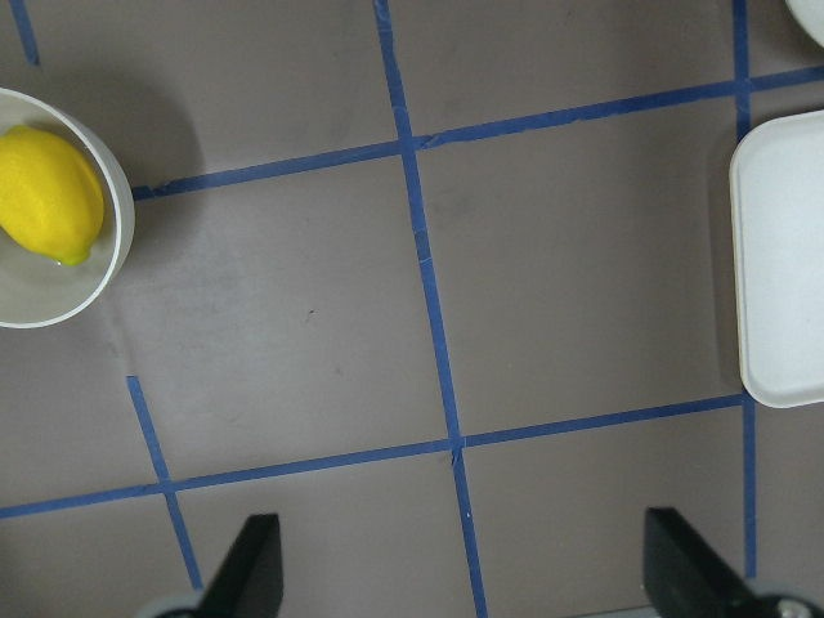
move needed by the fingertips to reach the bowl @ [53, 299], gripper frame
=> Should be 27.0 cm left, 3.5 cm up and 27.0 cm forward.
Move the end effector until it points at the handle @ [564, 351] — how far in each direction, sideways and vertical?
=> No handle in view, so I can't say.
how much to move the arm left or right and up or down so it lines up with the lemon @ [50, 189]
=> It needs 24.6 cm left and 10.9 cm up.
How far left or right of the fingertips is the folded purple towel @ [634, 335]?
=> There isn't a folded purple towel in this view.
